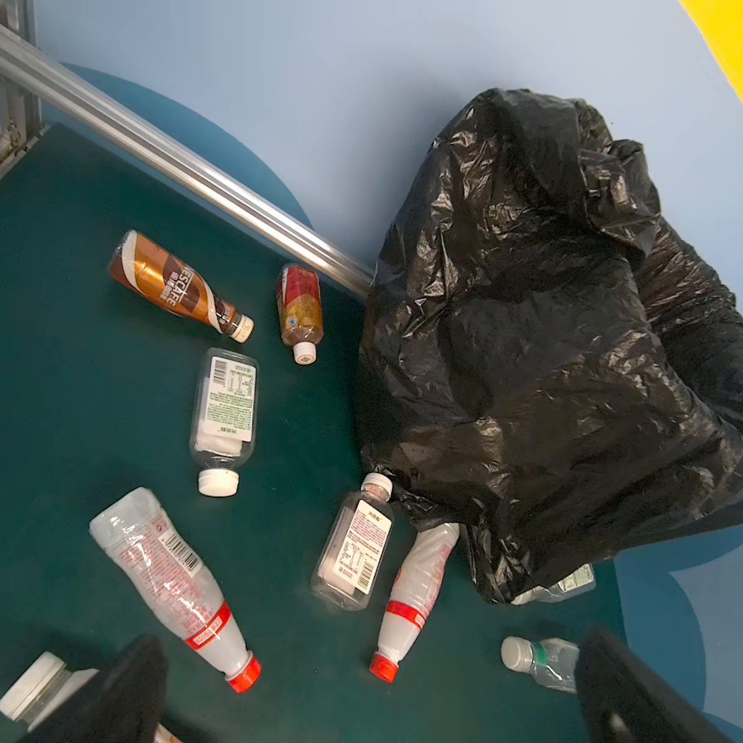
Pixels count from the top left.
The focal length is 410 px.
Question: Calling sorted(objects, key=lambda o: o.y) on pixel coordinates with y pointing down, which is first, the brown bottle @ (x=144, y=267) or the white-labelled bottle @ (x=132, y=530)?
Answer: the brown bottle

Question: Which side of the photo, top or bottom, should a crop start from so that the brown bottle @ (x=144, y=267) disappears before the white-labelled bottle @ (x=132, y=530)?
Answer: top

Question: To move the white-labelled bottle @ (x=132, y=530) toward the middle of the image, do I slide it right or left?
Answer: right

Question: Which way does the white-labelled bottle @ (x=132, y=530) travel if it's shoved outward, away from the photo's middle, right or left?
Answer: left

